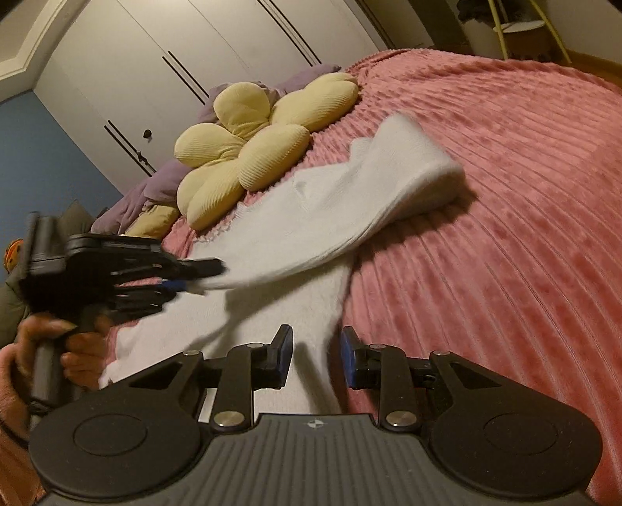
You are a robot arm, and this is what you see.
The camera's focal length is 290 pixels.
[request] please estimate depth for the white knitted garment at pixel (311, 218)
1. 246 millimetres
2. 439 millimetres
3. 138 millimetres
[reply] 1. 246 millimetres
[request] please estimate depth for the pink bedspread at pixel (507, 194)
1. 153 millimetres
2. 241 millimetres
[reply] 1. 153 millimetres
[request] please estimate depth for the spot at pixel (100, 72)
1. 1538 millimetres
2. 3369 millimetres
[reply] 1. 1538 millimetres
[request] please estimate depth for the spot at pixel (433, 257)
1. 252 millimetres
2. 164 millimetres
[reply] 2. 164 millimetres
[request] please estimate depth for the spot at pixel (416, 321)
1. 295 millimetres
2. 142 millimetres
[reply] 2. 142 millimetres
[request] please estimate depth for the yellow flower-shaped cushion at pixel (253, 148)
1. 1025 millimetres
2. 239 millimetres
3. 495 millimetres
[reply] 3. 495 millimetres
